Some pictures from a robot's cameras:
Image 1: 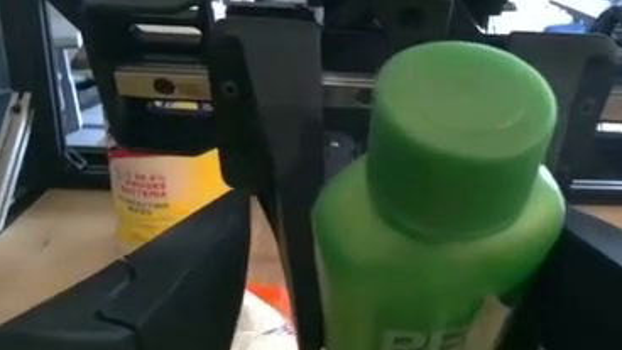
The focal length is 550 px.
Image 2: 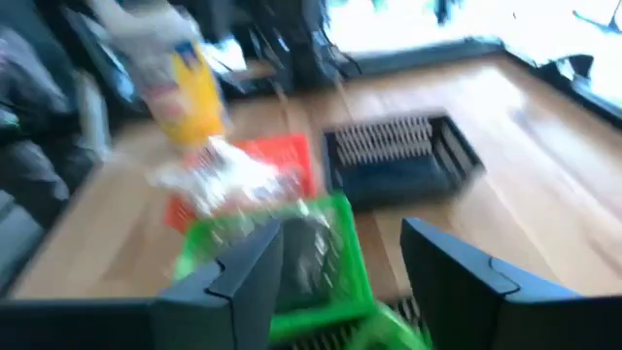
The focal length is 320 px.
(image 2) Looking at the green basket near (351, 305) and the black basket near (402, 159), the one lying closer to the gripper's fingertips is the green basket.
